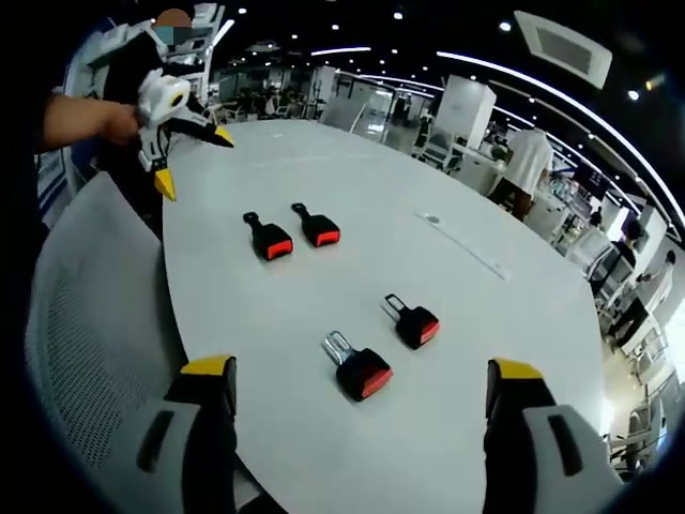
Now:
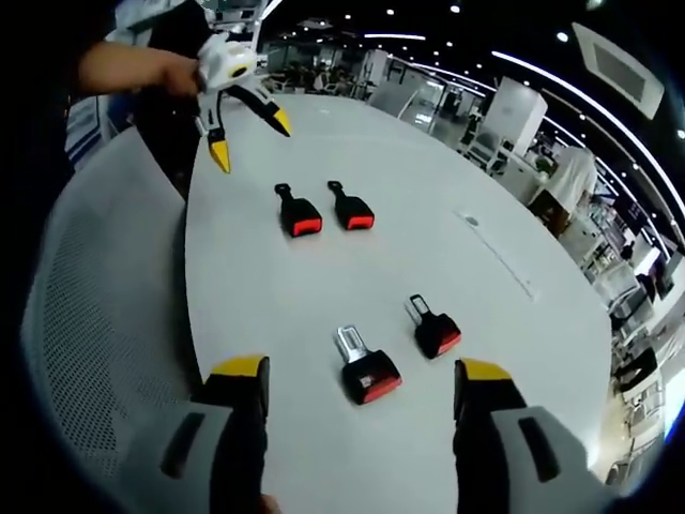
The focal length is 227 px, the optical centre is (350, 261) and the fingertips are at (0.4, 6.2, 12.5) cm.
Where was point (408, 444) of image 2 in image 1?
[412, 431]
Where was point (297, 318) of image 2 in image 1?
[284, 332]
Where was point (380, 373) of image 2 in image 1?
[371, 368]
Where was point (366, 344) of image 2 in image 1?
[352, 345]
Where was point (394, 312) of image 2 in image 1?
[372, 312]
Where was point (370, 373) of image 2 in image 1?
[361, 370]
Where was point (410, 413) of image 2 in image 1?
[407, 402]
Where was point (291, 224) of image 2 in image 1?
[264, 248]
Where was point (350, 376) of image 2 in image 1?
[344, 376]
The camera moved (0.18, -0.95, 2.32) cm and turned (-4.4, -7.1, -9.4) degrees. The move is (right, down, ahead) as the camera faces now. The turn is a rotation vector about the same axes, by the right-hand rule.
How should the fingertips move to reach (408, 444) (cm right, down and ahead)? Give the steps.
Match in image 1: (412, 431)
Lens distortion: too large to triangulate
Depth by eye: about 17.2 cm
Right of the camera: about 6.0 cm
Down from the camera: about 19.0 cm
From the fingertips = (right, down, depth) - fingertips = (6.0, 19.0, 17.2) - (0.4, 6.2, 12.5) = (5.6, 12.8, 4.7) cm
Between the fingers? no
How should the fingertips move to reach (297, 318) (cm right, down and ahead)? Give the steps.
Match in image 1: (284, 332)
Lens distortion: too large to triangulate
Depth by eye: about 24.8 cm
Right of the camera: about -6.1 cm
Down from the camera: about 6.5 cm
From the fingertips = (right, down, depth) - fingertips = (-6.1, 6.5, 24.8) - (0.4, 6.2, 12.5) = (-6.5, 0.3, 12.3) cm
Between the fingers? no
